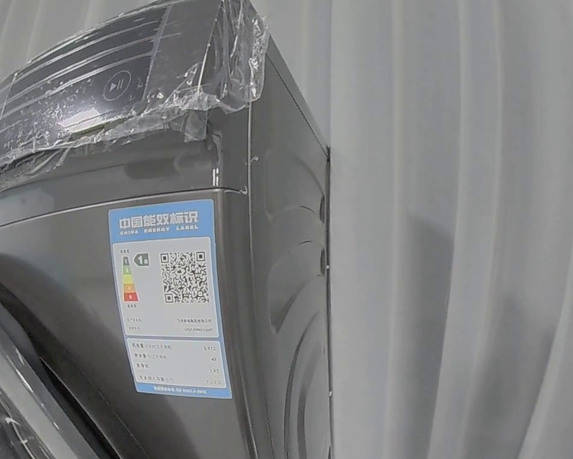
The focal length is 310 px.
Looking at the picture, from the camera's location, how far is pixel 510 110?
524 mm

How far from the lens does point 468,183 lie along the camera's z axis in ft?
1.612

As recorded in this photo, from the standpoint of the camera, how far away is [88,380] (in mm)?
189

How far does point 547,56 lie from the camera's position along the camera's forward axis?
18.03 inches

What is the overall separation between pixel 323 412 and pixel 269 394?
30.7 cm

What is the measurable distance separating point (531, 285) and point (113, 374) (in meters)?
0.651

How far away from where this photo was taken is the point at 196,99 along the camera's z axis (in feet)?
0.502

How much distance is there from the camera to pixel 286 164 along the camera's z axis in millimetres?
269

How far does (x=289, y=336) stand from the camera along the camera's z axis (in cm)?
26.5

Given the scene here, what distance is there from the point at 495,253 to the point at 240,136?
0.579 meters

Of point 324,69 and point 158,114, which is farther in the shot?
point 324,69

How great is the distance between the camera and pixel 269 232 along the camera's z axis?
223mm

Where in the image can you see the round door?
(6, 438)

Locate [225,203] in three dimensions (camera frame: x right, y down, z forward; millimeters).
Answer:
(-31, -13, 165)

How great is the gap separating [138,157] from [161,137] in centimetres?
1.7

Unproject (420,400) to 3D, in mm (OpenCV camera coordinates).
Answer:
(266, 343, 536)

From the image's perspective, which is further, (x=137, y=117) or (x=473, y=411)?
(x=473, y=411)

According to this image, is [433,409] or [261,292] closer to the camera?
[261,292]
